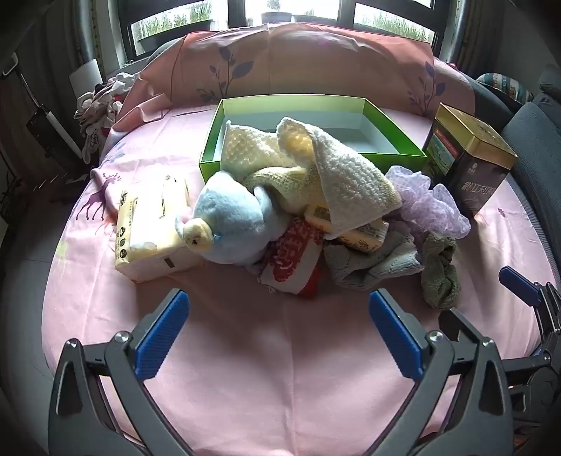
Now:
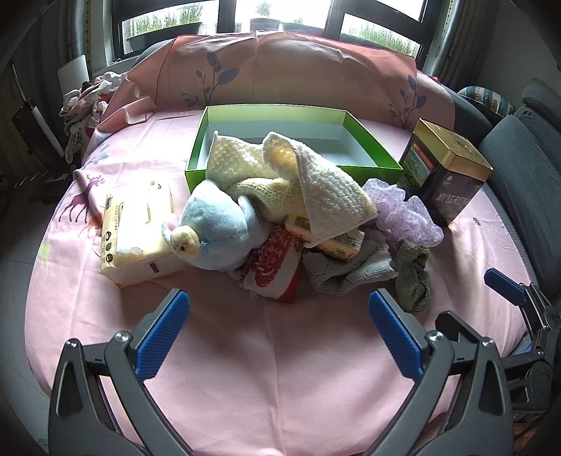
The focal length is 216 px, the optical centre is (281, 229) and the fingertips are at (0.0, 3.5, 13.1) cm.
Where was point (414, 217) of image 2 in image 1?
[440, 206]
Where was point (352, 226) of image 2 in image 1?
[375, 216]
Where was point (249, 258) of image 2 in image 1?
[267, 251]
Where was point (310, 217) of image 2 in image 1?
[330, 206]
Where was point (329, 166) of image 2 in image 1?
[348, 152]
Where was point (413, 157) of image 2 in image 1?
[437, 144]
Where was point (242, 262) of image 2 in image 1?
[260, 256]
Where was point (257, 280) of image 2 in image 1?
[276, 274]
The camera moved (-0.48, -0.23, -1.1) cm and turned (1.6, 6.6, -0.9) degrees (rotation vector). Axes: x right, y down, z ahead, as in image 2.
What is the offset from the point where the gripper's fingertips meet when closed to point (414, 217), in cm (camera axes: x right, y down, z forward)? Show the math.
In image 1: (440, 206)
Lens distortion: too large to triangulate
Estimated depth ≈ 18.1 cm
Right of the camera ≈ 13.0 cm
Down from the camera ≈ -1.2 cm
Offset = (right, down, depth) - fingertips = (13.0, -1.2, 18.1) - (0.0, 3.5, 13.1) = (13.0, -4.7, 5.0) cm
Between the fingers? no
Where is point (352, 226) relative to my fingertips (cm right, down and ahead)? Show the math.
In image 1: (375, 216)
Lens distortion: small
Without the rotation = (375, 216) rotated by (-1.6, -6.6, 0.9) degrees = (347, 224)
Disparity in x = 347 - 352 = -5 px, too small to triangulate
Estimated depth ≈ 18.3 cm
Right of the camera ≈ 6.3 cm
Down from the camera ≈ -0.3 cm
Offset = (right, down, depth) - fingertips = (6.3, -0.3, 18.3) - (0.0, 3.5, 13.1) = (6.3, -3.8, 5.2) cm
Between the fingers? no
